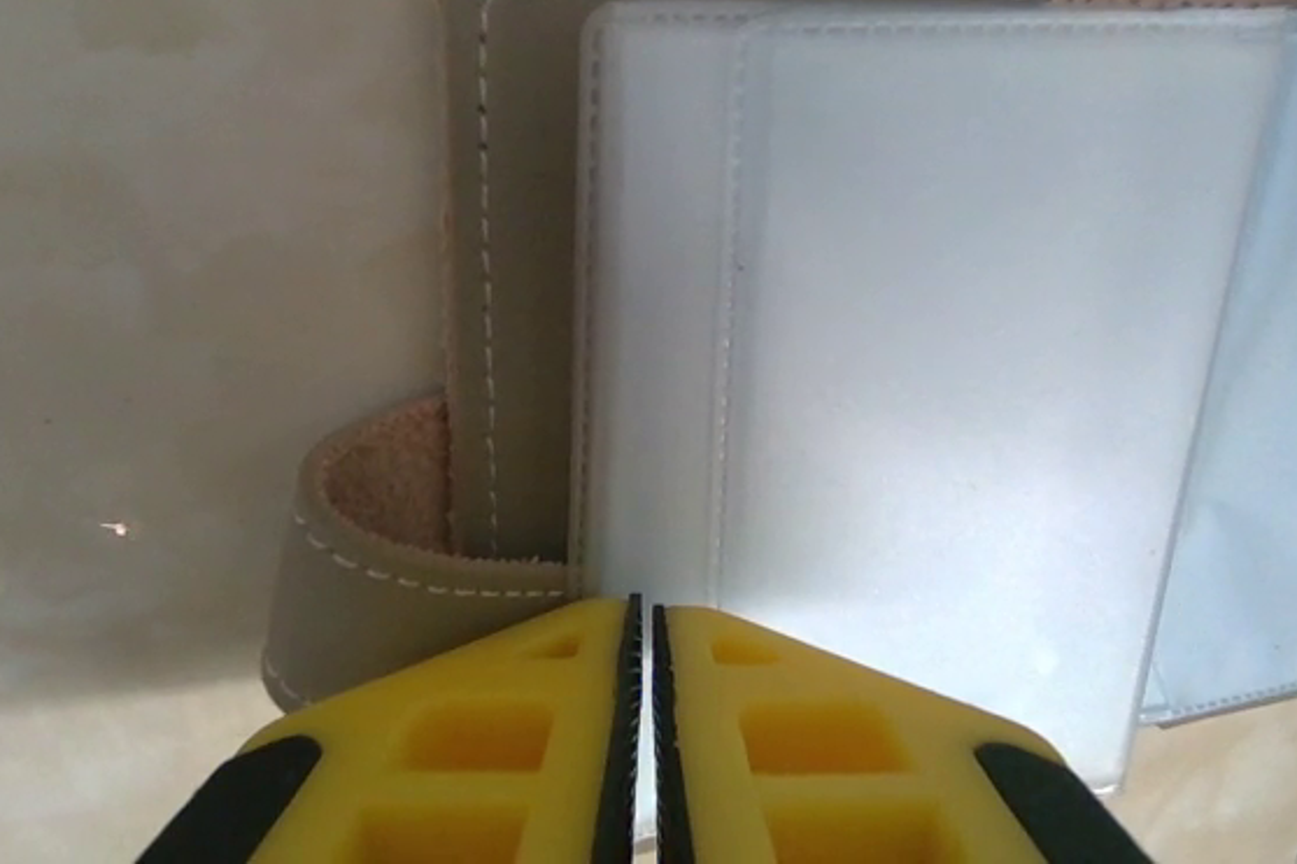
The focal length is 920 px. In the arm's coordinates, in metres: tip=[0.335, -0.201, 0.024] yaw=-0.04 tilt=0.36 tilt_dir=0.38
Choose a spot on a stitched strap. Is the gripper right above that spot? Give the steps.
Stitched strap: pixel (355, 550)
Where the gripper would land: (618, 590)
Error right in the picture ≈ -0.028 m
Error up in the picture ≈ 0.017 m
Picture right, in the arm's axes = (cos(yaw), sin(yaw)) = (cos(-0.04), sin(-0.04)) = (0.999, -0.040)
Picture up, in the arm's axes = (-sin(yaw), cos(yaw)) = (0.040, 0.999)
Move = error right * picture right + error up * picture up = -0.028 * (0.999, -0.040) + 0.017 * (0.040, 0.999) = (-0.027, 0.018) m
Goal = tip + move = (0.335, -0.201) + (-0.027, 0.018) = (0.308, -0.183) m
Distance to move = sqrt((-0.027)^2 + 0.018^2) = 0.032 m
Lined up (within 0.02 m)? 0.032 >= 0.02, so no
